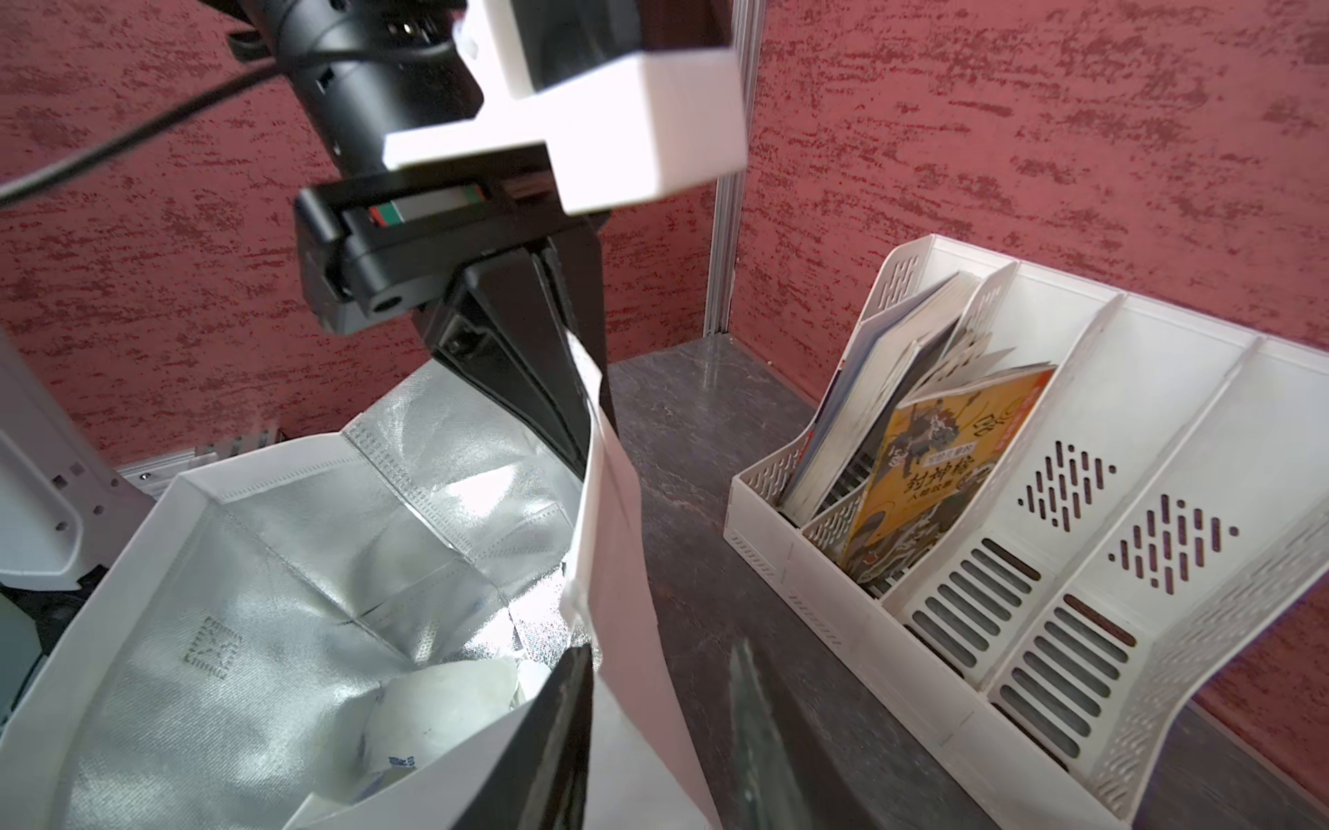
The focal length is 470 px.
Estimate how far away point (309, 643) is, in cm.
27.9
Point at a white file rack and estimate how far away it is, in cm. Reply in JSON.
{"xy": [1137, 540], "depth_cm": 42.1}
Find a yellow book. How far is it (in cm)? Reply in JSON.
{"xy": [952, 430], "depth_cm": 36.1}
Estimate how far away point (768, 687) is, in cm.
7.8
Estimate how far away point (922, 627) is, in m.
0.442
